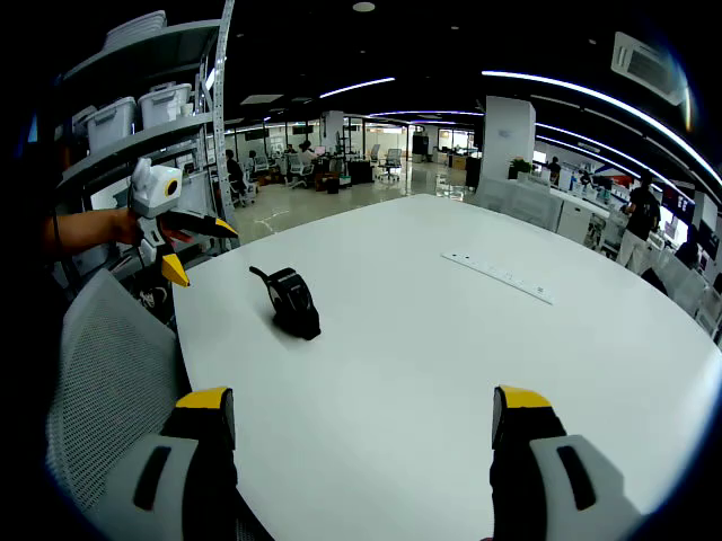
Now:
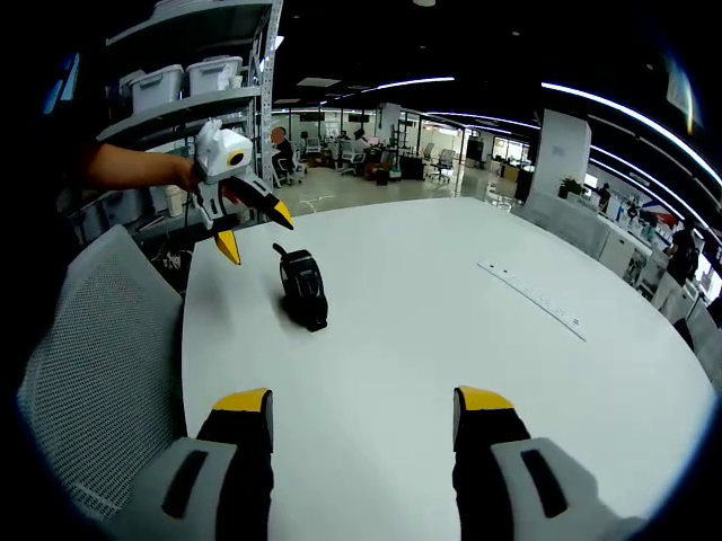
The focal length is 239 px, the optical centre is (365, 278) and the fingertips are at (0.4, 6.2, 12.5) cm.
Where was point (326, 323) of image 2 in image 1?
[320, 331]
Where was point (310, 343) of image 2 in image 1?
[309, 352]
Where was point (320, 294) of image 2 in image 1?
[311, 306]
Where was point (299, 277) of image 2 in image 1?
[291, 293]
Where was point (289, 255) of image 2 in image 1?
[274, 275]
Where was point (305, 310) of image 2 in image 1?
[298, 322]
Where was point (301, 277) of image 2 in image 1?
[293, 293]
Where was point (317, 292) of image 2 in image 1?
[308, 304]
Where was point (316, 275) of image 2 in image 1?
[305, 289]
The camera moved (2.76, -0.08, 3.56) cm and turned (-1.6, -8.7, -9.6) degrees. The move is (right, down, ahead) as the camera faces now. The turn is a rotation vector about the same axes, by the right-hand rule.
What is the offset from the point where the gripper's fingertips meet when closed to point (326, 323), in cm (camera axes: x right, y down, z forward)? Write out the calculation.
In image 1: (320, 331)
Lens distortion: small
Corrected for the turn = (320, 331) rotated by (1.6, 8.7, 9.6) degrees = (349, 318)
Shift in x = 349 - 326 = 23 px
Pixels from centre = 349 - 365 = -16 px
Depth = (focal length * move right - pixels from centre * move ahead) / shift = (239 * 2.76 - (-16) * 3.56) / 23 = (659.64 - (-56.96)) / 23 = 716.6 / 23 = 31.2 cm
Right of the camera ~ -5.2 cm
Down from the camera ~ 6.0 cm
From the fingertips = (right, down, depth) - fingertips = (-5.2, 6.0, 31.2) - (0.4, 6.2, 12.5) = (-5.6, -0.2, 18.7) cm
If I closed now, would that point be between the fingertips? no
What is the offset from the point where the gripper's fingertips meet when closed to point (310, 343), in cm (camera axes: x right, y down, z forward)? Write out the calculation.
In image 1: (309, 352)
Lens distortion: small
Corrected for the turn = (309, 352) rotated by (1.6, 8.7, 9.6) degrees = (336, 336)
Shift in x = 336 - 310 = 26 px
Pixels from centre = 336 - 365 = -29 px
Depth = (focal length * move right - pixels from centre * move ahead) / shift = (239 * 2.76 - (-29) * 3.56) / 26 = (659.64 - (-103.24)) / 26 = 762.88 / 26 = 29.3 cm
Right of the camera ~ -7.0 cm
Down from the camera ~ 8.3 cm
From the fingertips = (right, down, depth) - fingertips = (-7.0, 8.3, 29.3) - (0.4, 6.2, 12.5) = (-7.4, 2.1, 16.8) cm
If I closed now, would that point be between the fingertips? no
